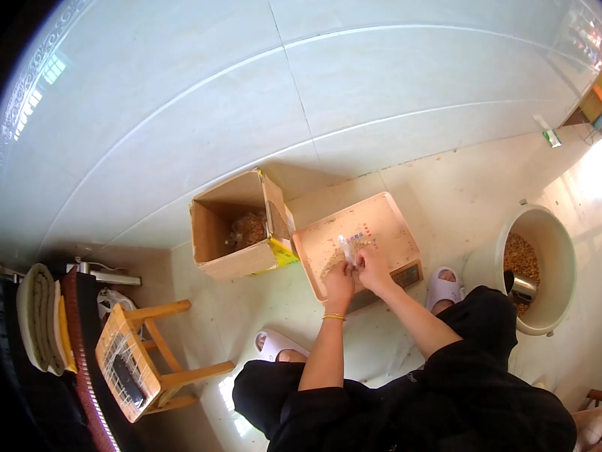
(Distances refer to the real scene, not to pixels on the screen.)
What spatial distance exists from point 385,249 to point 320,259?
19.3 centimetres

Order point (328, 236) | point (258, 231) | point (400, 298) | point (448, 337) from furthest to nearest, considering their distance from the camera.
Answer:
point (258, 231) > point (328, 236) > point (400, 298) > point (448, 337)

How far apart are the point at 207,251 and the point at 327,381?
48.5cm

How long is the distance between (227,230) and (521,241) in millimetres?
998

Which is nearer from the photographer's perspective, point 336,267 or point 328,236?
point 336,267

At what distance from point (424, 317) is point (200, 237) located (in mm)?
601

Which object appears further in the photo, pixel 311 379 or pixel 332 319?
pixel 332 319

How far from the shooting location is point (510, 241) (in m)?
0.51

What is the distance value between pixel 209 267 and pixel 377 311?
1.676 ft

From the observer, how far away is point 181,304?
81.9cm

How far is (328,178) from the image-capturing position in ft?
2.76

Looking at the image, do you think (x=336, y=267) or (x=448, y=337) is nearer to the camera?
(x=448, y=337)

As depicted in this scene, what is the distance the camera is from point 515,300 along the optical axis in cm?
42.1

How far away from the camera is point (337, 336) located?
1.377 ft

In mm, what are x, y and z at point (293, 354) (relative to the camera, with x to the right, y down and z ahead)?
(-34, 400, 649)

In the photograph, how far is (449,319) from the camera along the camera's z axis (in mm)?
341

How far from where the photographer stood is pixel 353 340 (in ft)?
2.24

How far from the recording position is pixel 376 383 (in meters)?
0.60

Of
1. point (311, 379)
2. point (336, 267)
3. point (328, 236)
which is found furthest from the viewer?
point (328, 236)

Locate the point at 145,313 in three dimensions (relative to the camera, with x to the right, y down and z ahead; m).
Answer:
(-0.564, 0.298, 0.647)

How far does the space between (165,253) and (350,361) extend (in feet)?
2.99

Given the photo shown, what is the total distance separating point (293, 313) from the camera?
77.4 cm

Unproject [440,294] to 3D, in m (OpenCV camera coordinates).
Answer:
(0.428, 0.213, 0.606)
